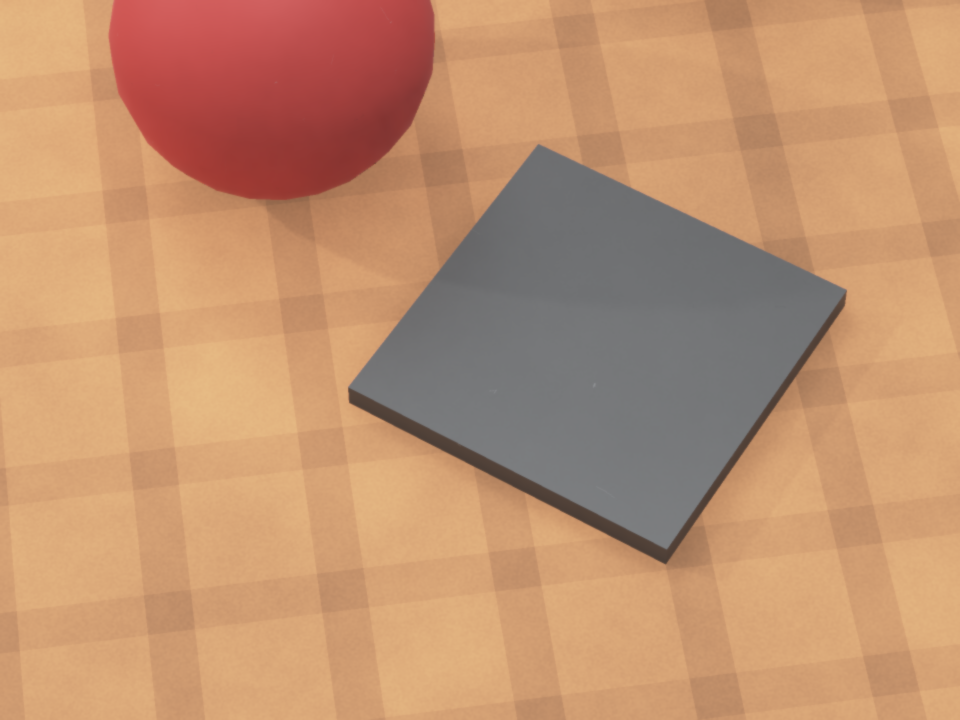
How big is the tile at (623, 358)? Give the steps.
Actual size ≈ 8.4 cm
Edge pixels: (442, 266), (759, 428)
Size in pixels = sqrt((759 - 442)^2 + (428 - 266)^2) = 356 px
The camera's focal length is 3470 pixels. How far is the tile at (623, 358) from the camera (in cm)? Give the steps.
Depth = focal length * actual size / size in pixels = 3470 * 8.4 / 356 = 81.9 cm
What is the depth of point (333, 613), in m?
0.752
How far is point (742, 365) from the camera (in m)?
0.783
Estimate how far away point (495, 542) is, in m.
0.763
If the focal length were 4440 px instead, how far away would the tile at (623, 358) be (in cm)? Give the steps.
Depth = focal length * actual size / size in pixels = 4440 * 8.4 / 356 = 104.8 cm
